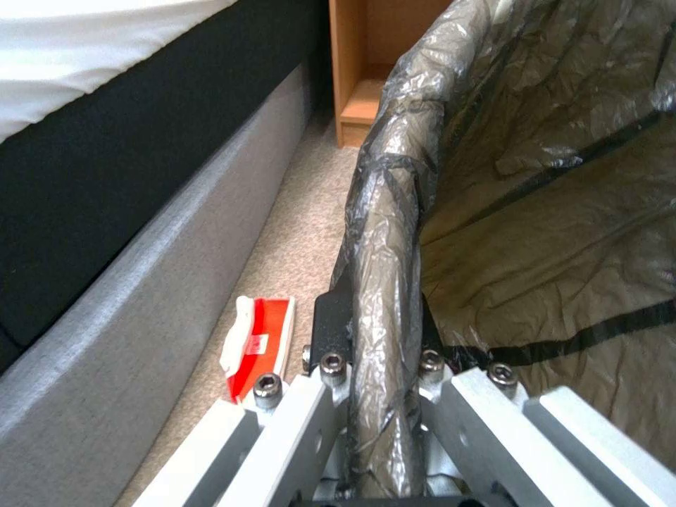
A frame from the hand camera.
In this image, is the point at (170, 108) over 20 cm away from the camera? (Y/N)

Y.

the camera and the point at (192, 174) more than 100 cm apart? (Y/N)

N.

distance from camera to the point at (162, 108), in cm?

Around 46.5 cm.

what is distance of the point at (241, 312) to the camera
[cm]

Around 56.6 cm.

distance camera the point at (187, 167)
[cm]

Around 52.4 cm.

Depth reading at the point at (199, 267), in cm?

Around 54.7 cm.

